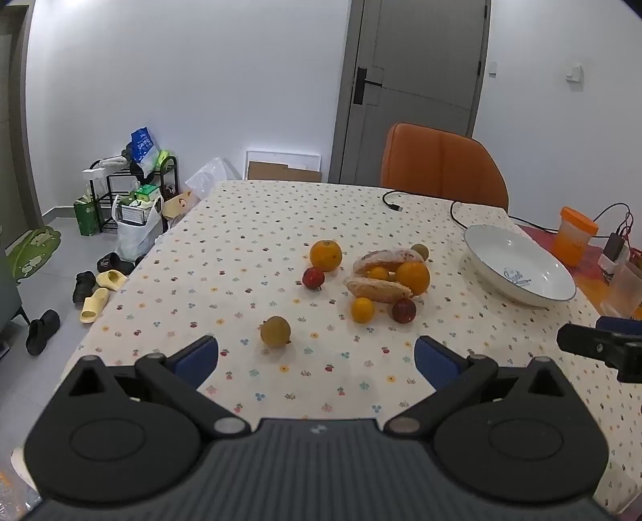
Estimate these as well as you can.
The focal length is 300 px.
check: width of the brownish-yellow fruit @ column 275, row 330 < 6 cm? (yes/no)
yes
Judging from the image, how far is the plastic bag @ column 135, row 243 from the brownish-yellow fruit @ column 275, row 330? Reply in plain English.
It comes to 163.4 cm.
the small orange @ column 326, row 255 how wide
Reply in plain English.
3.8 cm or so.
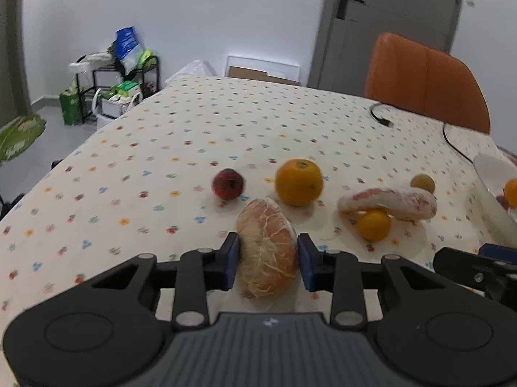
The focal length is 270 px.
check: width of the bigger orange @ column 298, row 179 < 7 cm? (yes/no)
yes
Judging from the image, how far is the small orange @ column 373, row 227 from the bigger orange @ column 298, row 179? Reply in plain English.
It comes to 6.6 cm.
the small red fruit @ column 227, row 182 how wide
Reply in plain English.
2.3 cm or so.
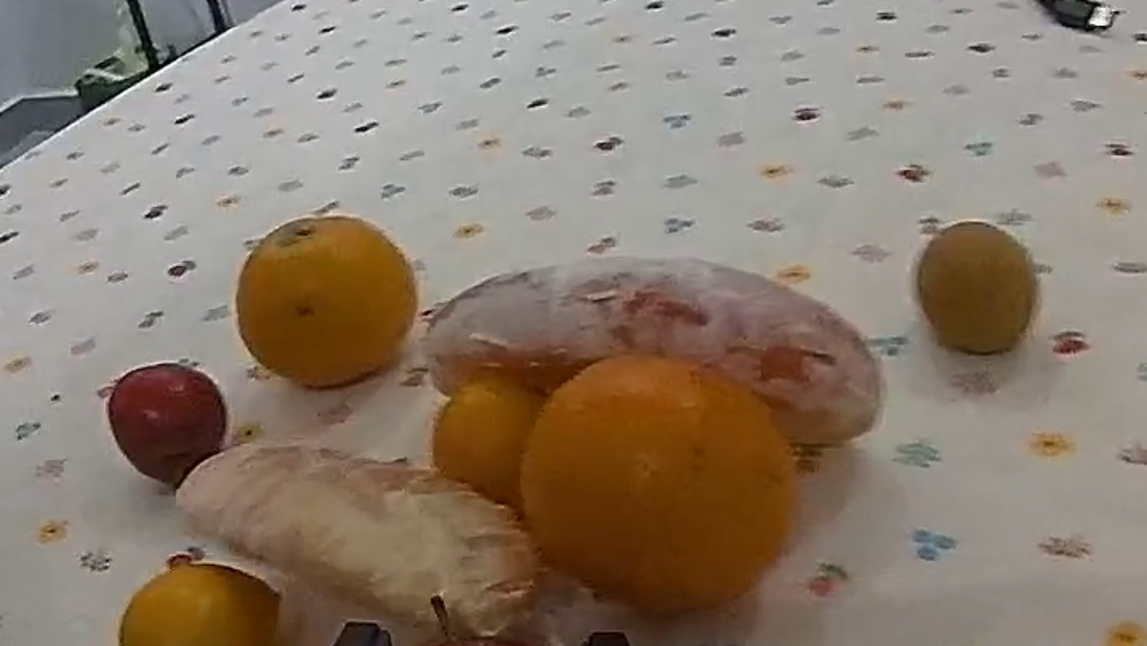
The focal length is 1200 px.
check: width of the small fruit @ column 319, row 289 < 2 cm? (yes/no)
no
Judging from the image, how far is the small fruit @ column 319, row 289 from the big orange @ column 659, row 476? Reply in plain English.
It comes to 10.4 cm.
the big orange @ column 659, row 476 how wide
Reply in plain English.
4.2 cm or so.
